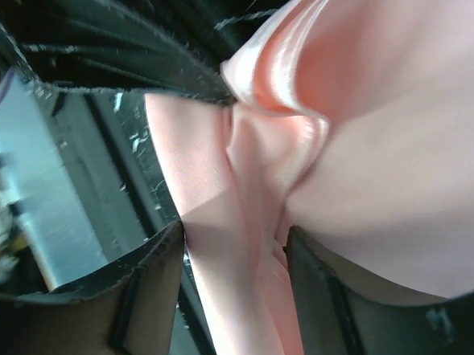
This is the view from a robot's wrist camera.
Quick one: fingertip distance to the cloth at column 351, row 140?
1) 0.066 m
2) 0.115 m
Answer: 1
